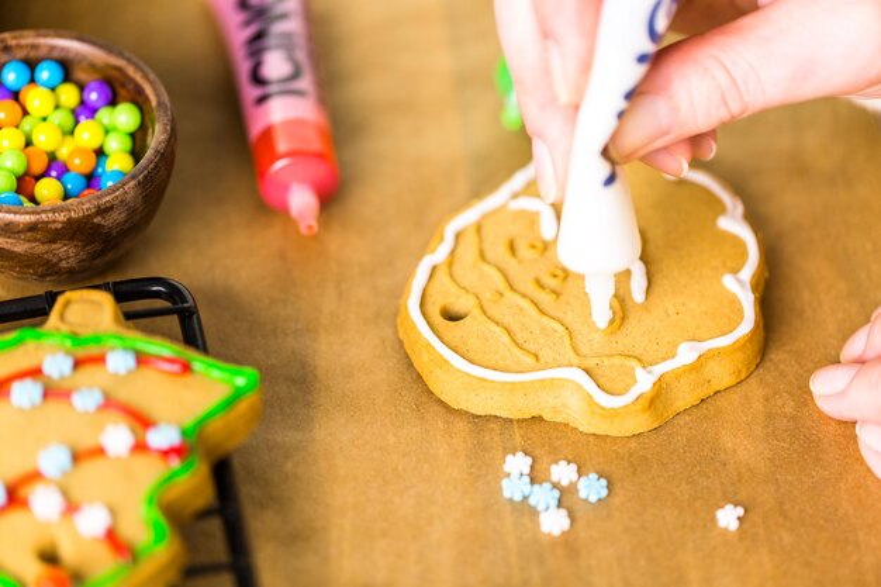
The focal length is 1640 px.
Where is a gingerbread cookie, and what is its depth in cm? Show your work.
Position in the image: (545, 311)
Opposite edges: (398, 328), (759, 292)
Size in pixels = √((759 - 398)² + (328 - 292)²) = 363 px
Physical size ≈ 7.9 cm
Distance from the camera = focal length · physical size / size in pixels = 1640 · 7.9 / 363 = 35.7 cm
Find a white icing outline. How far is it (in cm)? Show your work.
Position in the image: (576, 373)
Opposite edges: (407, 303), (750, 289)
Size in pixels = √((750 - 407)² + (303 - 289)²) = 343 px
Physical size ≈ 7.7 cm
Distance from the camera = focal length · physical size / size in pixels = 1640 · 7.7 / 343 = 36.8 cm
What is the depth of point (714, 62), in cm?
33.0
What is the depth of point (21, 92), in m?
0.368
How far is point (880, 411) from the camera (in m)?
0.335
